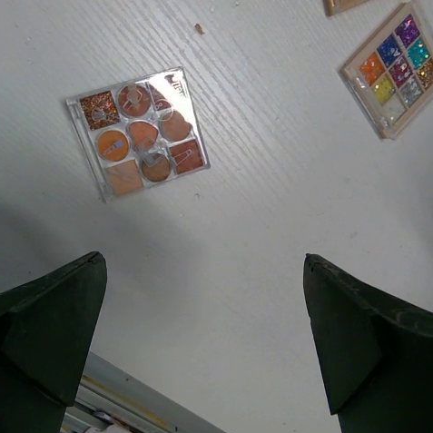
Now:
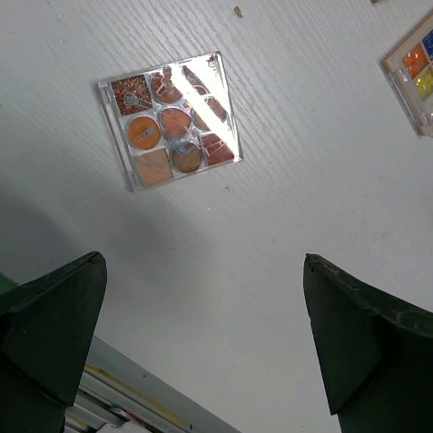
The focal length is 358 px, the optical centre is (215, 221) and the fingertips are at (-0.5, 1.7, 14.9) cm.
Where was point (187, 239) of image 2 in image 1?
[161, 245]
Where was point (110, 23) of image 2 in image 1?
[76, 43]
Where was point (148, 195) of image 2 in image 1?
[120, 205]
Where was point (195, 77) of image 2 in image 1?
[158, 92]
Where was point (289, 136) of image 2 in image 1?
[255, 144]
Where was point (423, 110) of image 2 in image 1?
[382, 114]
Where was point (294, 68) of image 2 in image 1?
[256, 79]
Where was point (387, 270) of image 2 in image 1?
[358, 268]
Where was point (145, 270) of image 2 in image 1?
[122, 277]
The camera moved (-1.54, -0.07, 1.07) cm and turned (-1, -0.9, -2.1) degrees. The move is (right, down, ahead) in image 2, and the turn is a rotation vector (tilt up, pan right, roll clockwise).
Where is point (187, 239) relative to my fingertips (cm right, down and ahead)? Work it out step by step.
Same point in image 1: (161, 245)
Lens distortion: small
With the camera's turn undone = (161, 245) rotated by (1, 0.9, 2.1) degrees = (166, 237)
Shift in x = 166 - 187 = -21 px
Pixels from centre = 166 - 215 = -49 px
Depth = (focal length * move right - pixels from centre * move ahead) / shift = (358 * (-1.54) - (-49) * 1.07) / (-21) = (-551.32 - (-52.43)) / (-21) = -498.89 / (-21) = 23.8 cm
Right of the camera = (x - centre x) * depth / focal length = (187 - 215) * 23.8 / 358 = -1.9 cm
Down from the camera = (y - centre y) * depth / focal length = (239 - 221) * 23.8 / 358 = 1.2 cm
From the fingertips = (right, down, depth) - fingertips = (-1.9, 1.2, 23.8) - (-0.5, 1.7, 14.9) = (-1.4, -0.5, 8.9) cm
Would the fingertips close on that exact spot? no
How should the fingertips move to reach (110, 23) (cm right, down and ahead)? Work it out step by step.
Same point in image 1: (76, 43)
Lens distortion: small
With the camera's turn undone = (76, 43) rotated by (1, 0.9, 2.1) degrees = (88, 31)
Shift in x = 88 - 110 = -22 px
Pixels from centre = 88 - 215 = -127 px
Depth = (focal length * move right - pixels from centre * move ahead) / shift = (358 * (-1.54) - (-127) * 1.07) / (-22) = (-551.32 - (-135.89)) / (-22) = -415.43 / (-22) = 18.9 cm
Right of the camera ~ -5.6 cm
Down from the camera ~ -10.6 cm
From the fingertips = (right, down, depth) - fingertips = (-5.6, -10.6, 18.9) - (-0.5, 1.7, 14.9) = (-5.1, -12.3, 4.0) cm
Would the fingertips close on that exact spot? no
